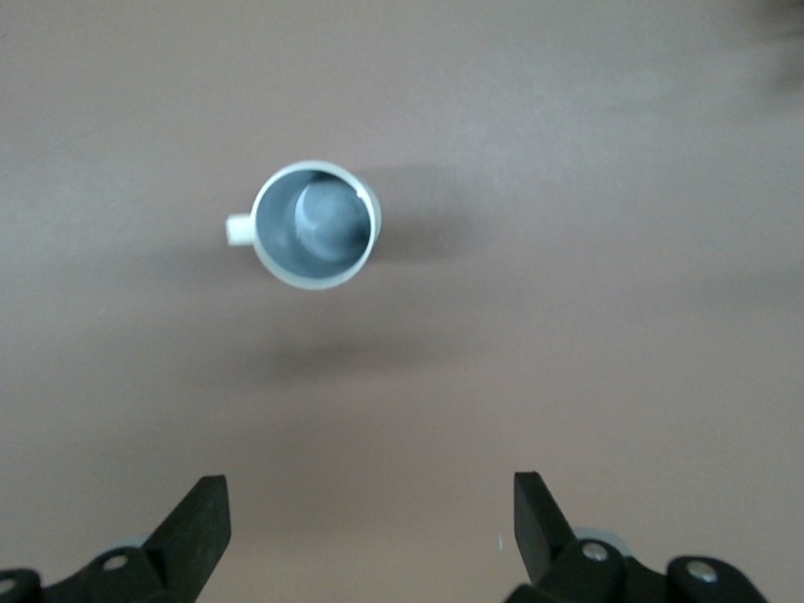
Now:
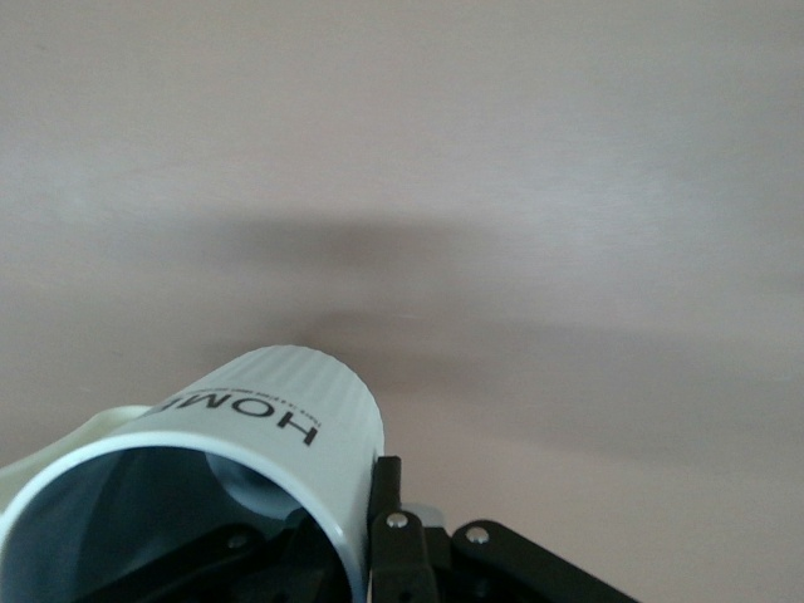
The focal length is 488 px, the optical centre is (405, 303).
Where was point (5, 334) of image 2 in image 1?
[40, 278]
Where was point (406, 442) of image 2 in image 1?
[366, 291]
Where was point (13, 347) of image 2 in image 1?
[48, 287]
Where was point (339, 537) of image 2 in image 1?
moved
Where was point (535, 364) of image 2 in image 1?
[448, 208]
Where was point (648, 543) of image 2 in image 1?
[560, 328]
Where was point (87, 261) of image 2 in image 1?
[91, 204]
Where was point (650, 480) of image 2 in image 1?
[551, 279]
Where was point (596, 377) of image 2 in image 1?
[494, 208]
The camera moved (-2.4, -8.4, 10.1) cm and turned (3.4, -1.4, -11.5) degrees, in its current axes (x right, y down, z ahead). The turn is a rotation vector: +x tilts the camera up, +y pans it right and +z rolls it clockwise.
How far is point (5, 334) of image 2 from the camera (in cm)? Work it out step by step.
Same point in image 1: (40, 278)
Lens distortion: small
Corrected for the turn = (40, 278) rotated by (-3.4, 1.4, 11.5) degrees = (69, 238)
Disparity in y = 238 - 334 = -96 px
Pixels from centre = 238 - 303 = -65 px
Depth = (focal length * move down - pixels from centre * move ahead) / disparity = (488 * (-8.4) - (-65) * 10.1) / (-96) = (-4099.2 - (-656.5)) / (-96) = -3442.7 / (-96) = 35.9 cm
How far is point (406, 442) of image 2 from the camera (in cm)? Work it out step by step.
Same point in image 1: (366, 291)
Lens distortion: small
Corrected for the turn = (366, 291) rotated by (-3.4, 1.4, 11.5) degrees = (378, 313)
Disparity in y = 313 - 442 = -129 px
Pixels from centre = 313 - 303 = 10 px
Depth = (focal length * move down - pixels from centre * move ahead) / disparity = (488 * (-8.4) - 10 * 10.1) / (-129) = (-4099.2 - 101) / (-129) = -4200.2 / (-129) = 32.6 cm
